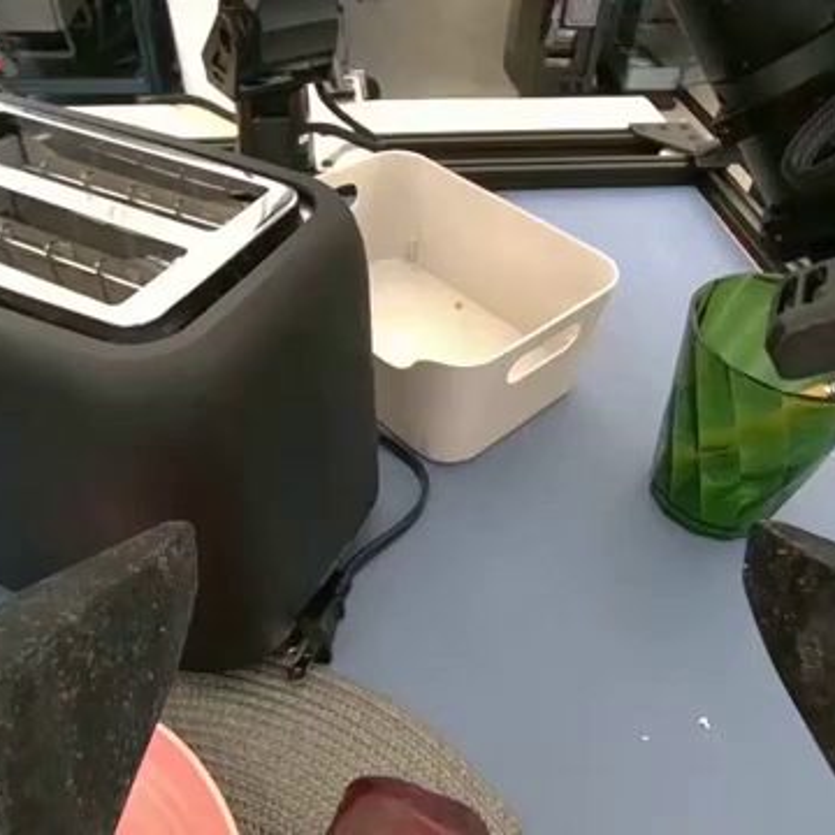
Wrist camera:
> I need to know whether the green cup at x=741, y=407 is less than 12 centimetres from the hand's fingertips.
No
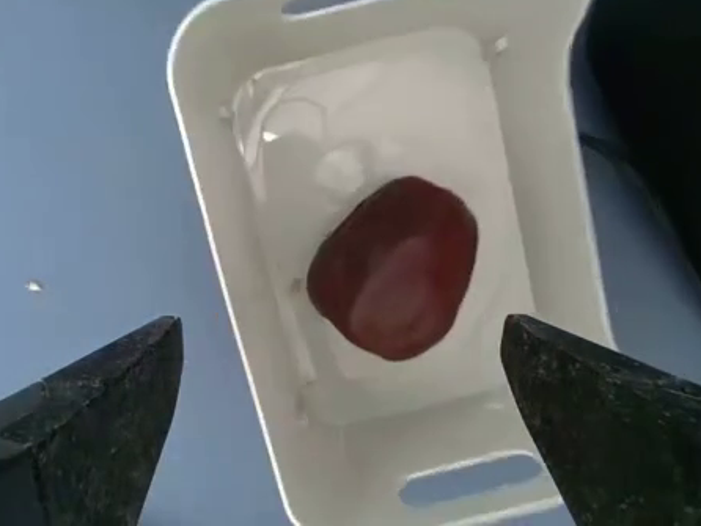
> I need to know whether the white container at x=216, y=69 is less than 30 centimetres from the hand's fingertips.
Yes
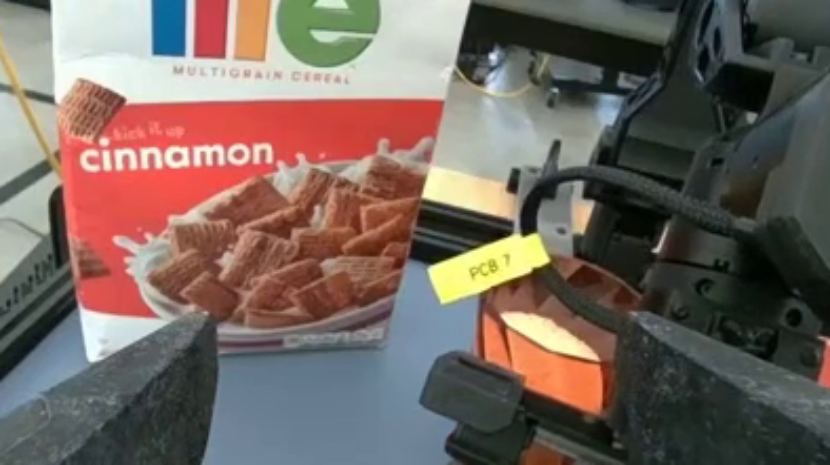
> I need to know whether the cereal box at x=262, y=99 is less than 50 centimetres from the hand's fingertips.
Yes
